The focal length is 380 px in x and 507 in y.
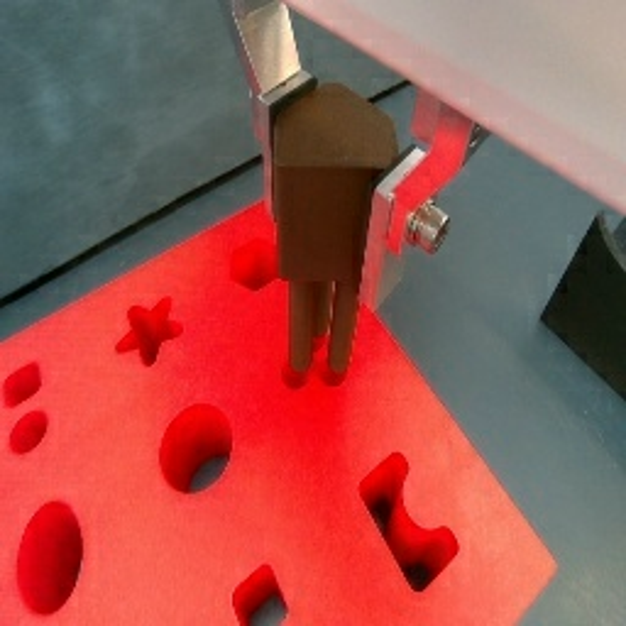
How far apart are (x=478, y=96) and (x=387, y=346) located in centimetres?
15.3

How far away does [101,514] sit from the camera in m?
0.17

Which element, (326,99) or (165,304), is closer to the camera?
(326,99)

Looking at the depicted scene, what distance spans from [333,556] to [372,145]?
4.93 inches

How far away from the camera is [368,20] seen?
0.08 meters

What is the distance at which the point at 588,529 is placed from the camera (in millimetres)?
213

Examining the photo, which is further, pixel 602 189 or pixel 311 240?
pixel 311 240

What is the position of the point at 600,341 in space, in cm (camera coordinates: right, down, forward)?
(19.4, 1.3, 24.9)

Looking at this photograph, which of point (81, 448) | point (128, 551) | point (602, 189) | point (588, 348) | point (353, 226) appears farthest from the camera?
point (588, 348)

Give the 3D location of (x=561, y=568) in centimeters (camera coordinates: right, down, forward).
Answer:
(13.7, 10.2, 20.3)

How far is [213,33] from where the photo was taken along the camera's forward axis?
350mm

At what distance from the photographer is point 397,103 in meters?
0.41

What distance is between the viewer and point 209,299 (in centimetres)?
23.2

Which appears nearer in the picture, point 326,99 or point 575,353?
point 326,99

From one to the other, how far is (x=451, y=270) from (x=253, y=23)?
0.768 ft

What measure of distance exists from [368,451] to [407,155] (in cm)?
11.0

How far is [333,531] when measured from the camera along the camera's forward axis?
16.8 cm

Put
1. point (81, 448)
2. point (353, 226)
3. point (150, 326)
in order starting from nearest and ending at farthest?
1. point (353, 226)
2. point (81, 448)
3. point (150, 326)

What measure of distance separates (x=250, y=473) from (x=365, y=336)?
0.08 metres

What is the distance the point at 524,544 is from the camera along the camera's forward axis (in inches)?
6.42

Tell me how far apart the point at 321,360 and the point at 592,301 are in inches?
7.12

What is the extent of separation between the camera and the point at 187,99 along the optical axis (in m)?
0.34

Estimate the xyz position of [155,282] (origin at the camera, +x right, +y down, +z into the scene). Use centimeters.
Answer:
(-9.4, -1.6, 24.0)
